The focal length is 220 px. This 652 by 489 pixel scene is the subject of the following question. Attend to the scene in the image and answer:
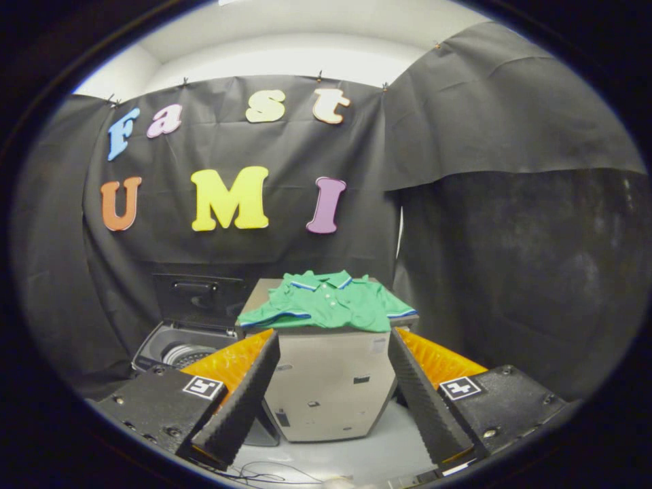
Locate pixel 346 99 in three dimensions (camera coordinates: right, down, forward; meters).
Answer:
(0.090, -0.837, 0.859)

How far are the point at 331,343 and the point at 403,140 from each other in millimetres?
877

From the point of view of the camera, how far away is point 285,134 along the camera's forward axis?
86.8cm

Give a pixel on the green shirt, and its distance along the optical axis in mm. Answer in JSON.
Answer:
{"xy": [324, 305], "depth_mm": 474}

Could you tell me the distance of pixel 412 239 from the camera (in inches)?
35.31

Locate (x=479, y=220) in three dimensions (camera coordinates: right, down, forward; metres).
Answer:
(0.453, -0.084, 0.527)

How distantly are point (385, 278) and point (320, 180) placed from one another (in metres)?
0.610

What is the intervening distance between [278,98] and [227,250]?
0.883m

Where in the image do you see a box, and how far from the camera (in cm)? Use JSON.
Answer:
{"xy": [332, 387], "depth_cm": 41.7}

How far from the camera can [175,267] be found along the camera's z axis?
87.1 centimetres

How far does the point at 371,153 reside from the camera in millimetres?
951

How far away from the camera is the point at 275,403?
410mm

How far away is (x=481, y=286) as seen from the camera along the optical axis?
528 millimetres

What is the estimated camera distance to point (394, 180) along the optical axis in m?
0.877

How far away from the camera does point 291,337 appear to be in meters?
0.381

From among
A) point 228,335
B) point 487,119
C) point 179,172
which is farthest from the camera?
point 179,172

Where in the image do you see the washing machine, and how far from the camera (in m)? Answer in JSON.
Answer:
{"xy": [186, 347], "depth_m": 0.602}

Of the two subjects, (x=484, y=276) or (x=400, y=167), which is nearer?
(x=484, y=276)

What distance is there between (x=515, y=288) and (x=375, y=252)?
2.199 ft

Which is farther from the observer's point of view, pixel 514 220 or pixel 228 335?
pixel 228 335
